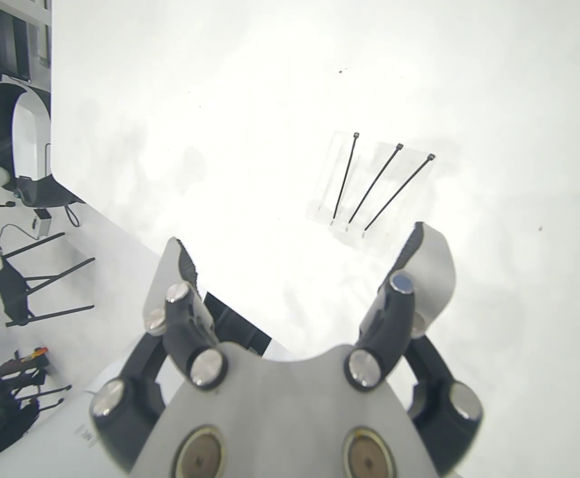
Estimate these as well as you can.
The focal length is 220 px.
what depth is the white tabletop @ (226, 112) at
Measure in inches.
The camera sees the white tabletop @ (226, 112) at a depth of 10.9 inches.
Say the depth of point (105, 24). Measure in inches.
Point (105, 24) sits 12.6 inches from the camera.
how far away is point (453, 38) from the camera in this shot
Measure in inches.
The estimated depth of point (453, 38) from the camera is 7.1 inches.
